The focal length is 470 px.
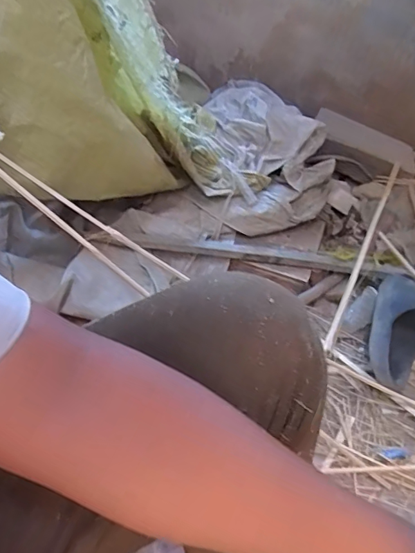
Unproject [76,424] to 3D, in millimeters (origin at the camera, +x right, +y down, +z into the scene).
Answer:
(-61, 70, 220)

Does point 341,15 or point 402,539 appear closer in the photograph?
point 402,539

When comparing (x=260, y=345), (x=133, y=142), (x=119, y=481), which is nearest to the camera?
(x=119, y=481)

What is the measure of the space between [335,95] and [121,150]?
0.705 m

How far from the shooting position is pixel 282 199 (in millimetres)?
986

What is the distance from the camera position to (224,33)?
3.931ft

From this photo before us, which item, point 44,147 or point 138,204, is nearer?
point 44,147

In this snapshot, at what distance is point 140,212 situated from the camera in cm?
93.1

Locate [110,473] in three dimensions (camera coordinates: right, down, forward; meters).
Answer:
(-0.047, 0.095, 0.225)

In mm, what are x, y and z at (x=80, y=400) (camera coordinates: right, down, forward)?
(-61, 60, 224)

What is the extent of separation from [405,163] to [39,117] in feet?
2.715

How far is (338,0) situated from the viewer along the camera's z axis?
1.040 meters

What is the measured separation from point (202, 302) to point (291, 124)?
838 millimetres

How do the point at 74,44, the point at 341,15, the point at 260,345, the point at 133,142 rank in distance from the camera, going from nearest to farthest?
1. the point at 260,345
2. the point at 74,44
3. the point at 133,142
4. the point at 341,15

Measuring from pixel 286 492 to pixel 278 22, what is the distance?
3.790ft

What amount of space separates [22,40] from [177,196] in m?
0.453

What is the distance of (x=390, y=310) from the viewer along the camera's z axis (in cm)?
80.5

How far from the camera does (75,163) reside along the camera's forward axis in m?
0.697

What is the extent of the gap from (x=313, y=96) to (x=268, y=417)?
3.584 ft

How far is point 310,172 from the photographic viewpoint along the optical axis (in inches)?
42.56

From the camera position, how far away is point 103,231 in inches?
24.78

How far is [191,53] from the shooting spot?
125.5cm
